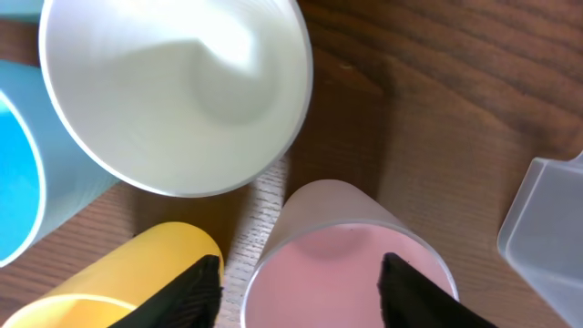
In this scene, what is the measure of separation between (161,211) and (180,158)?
95 mm

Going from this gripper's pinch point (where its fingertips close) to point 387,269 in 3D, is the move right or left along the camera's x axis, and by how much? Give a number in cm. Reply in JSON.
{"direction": "right", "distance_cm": 2.9}

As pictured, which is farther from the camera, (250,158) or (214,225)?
(214,225)

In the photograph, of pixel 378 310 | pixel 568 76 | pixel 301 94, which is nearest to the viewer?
pixel 301 94

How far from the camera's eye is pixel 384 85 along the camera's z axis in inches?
6.58

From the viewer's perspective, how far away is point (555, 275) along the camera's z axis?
0.191 metres

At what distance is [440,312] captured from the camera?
0.198ft

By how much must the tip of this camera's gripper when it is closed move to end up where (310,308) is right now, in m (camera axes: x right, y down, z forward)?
(0.009, 0.039, 0.053)

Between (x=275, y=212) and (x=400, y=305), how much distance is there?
0.371 ft

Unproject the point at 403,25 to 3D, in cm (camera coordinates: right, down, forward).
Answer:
(6.0, -7.6, 16.0)

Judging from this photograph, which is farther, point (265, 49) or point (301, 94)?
point (265, 49)

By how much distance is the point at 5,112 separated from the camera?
5.74 inches

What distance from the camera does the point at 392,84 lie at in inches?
6.58

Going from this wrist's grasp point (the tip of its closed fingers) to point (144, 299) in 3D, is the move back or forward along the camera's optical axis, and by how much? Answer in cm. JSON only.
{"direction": "back", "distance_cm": 2.8}

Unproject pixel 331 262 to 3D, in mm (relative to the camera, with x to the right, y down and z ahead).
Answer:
(24, 62, 188)

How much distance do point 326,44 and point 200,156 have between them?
9.8 centimetres

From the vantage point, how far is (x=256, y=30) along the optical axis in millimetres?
159

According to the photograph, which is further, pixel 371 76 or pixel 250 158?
pixel 371 76

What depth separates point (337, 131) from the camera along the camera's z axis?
0.568 feet

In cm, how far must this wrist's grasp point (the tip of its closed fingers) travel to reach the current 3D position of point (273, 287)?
4.7

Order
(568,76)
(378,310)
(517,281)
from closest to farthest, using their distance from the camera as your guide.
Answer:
1. (378,310)
2. (568,76)
3. (517,281)

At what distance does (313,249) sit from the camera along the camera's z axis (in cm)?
18.8

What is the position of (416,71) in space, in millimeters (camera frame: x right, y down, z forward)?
(69, -52, 166)

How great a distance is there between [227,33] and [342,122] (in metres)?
0.080

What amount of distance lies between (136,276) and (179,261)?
0.083 feet

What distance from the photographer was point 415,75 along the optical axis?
0.166 m

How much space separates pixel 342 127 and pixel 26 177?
160mm
